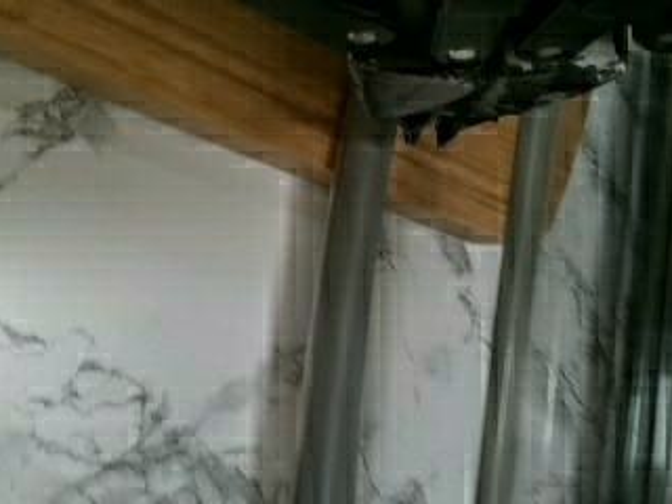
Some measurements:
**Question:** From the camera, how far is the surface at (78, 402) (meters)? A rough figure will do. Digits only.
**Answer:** 0.19

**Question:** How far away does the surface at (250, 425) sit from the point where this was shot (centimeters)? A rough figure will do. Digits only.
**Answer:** 22

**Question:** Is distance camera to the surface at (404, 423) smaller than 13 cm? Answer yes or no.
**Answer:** No.

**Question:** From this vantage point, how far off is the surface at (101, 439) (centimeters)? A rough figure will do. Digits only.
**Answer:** 19

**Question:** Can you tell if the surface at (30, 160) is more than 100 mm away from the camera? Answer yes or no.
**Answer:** Yes.

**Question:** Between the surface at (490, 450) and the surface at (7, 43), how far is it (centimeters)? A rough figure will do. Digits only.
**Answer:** 16

